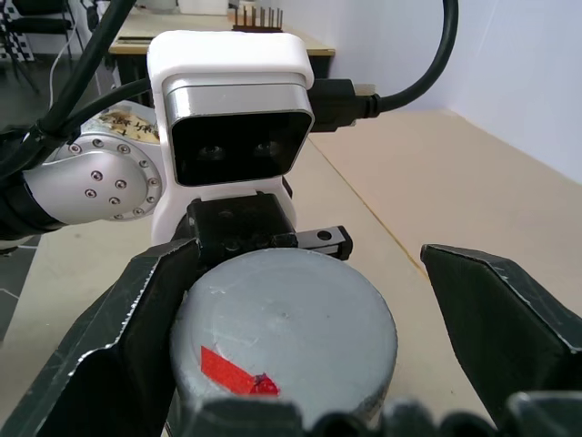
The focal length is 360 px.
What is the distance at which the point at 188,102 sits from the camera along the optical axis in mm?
94

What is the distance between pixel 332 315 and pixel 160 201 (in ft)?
0.307

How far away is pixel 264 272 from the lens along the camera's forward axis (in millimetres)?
89

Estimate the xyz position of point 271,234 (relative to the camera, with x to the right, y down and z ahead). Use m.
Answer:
(-0.005, 0.006, 0.127)

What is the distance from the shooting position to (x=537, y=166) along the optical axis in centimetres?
63.2

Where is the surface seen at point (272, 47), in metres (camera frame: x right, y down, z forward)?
(-0.004, -0.048, 0.101)

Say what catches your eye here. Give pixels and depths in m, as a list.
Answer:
- grey lid [283, 329]: 0.076 m

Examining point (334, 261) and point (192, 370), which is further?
point (334, 261)

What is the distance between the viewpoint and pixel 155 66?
9.7 centimetres

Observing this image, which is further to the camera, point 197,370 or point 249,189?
point 249,189

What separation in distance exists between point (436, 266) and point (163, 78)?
88 mm

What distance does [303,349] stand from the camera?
70mm

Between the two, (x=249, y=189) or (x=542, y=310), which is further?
(x=249, y=189)

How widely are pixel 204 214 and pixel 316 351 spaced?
0.243 feet

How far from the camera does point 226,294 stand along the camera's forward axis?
82 millimetres

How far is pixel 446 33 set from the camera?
0.127 m

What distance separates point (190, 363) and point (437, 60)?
0.416ft

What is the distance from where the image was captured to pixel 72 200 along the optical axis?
7.55 inches
